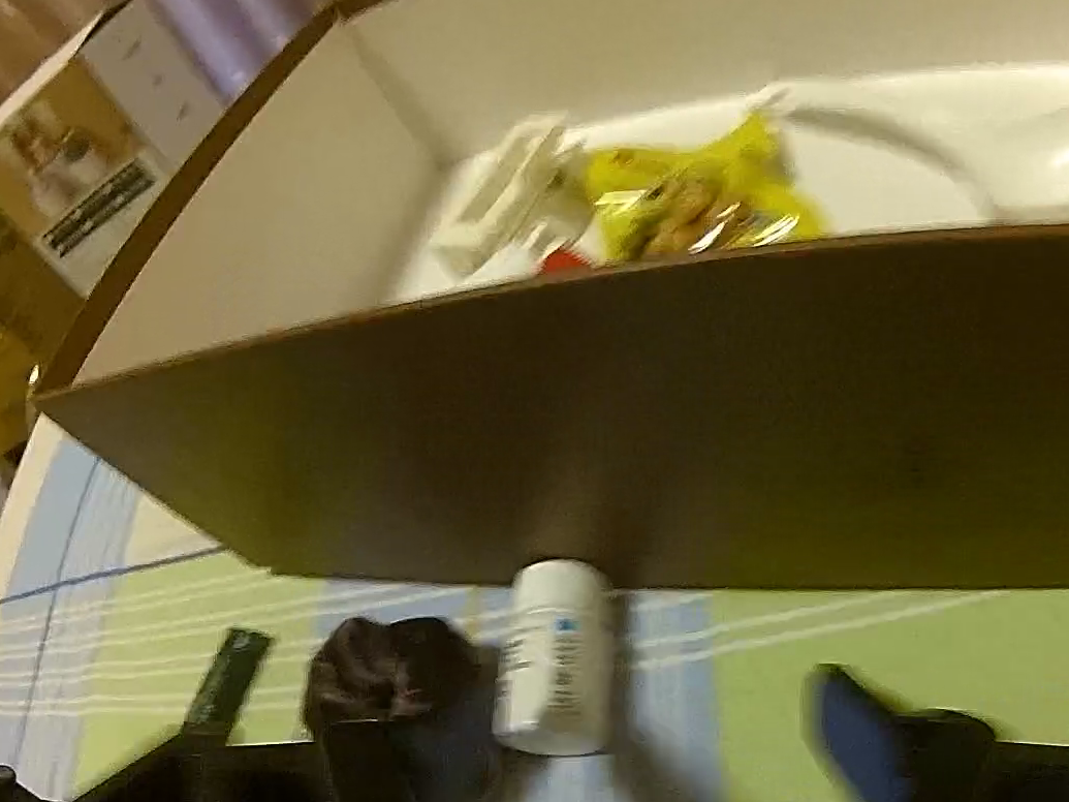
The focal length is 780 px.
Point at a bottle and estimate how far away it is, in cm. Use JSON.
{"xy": [557, 669], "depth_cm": 18.7}
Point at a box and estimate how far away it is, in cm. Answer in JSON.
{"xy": [750, 441], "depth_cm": 14.0}
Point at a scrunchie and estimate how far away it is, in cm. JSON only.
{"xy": [383, 669], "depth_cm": 19.3}
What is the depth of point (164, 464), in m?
0.201
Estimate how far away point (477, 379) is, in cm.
13.6
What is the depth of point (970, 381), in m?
0.114
